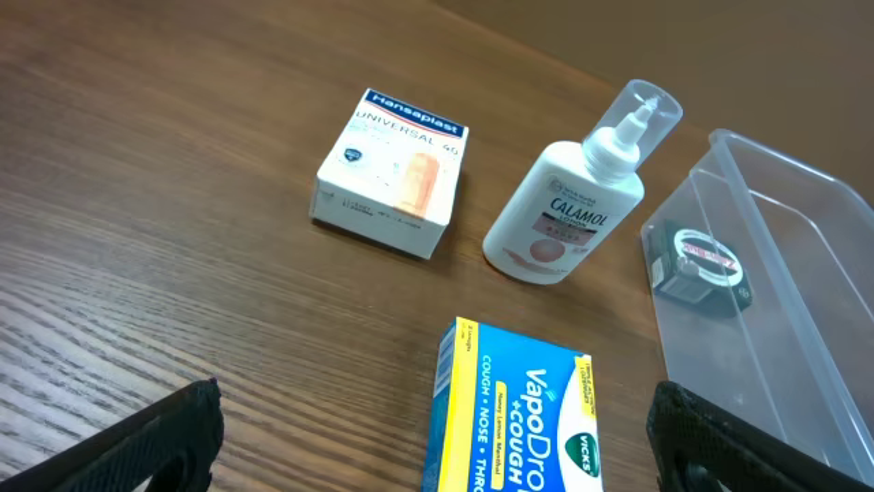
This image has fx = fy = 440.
Hey, is the hand aimed at the Calamol bottle to within about 2 inches? Format: JSON -> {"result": false}
Where do I need to move, side to side and up and down, to be pointing at the blue-yellow Vapo box seen at column 514, row 422 in inches? Format: JSON Count right and down as positive. -> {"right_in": 1.4, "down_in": 3.5}
How far to the left or right of where the gripper is pointing is the container seen at column 769, row 340 in inches? Format: JSON Use signs: + is right. -> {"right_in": 6.6}
Determine the left-right offset of the white Hansaplast box seen at column 387, row 178 from the fingertips. In inches, please. Format: JSON Count right as positive. -> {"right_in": -1.2}
